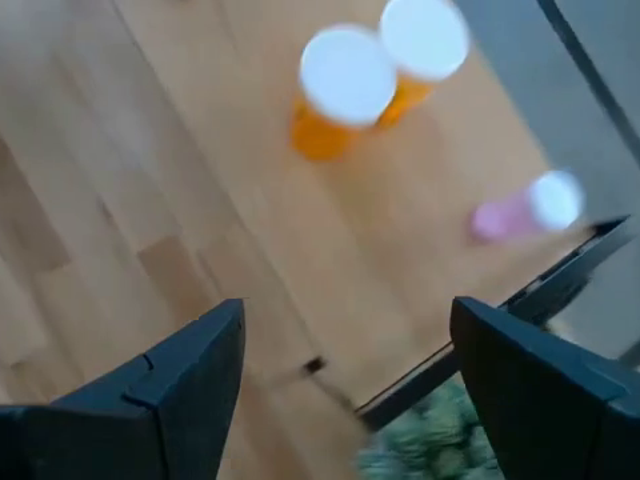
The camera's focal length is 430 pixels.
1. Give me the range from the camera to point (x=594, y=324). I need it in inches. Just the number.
58.2
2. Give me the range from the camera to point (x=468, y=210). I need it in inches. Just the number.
11.0
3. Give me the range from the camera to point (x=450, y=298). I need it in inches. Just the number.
10.5
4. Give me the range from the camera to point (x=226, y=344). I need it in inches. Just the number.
3.4
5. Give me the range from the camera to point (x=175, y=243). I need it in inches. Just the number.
14.7
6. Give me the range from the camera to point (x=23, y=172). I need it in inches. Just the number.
13.9
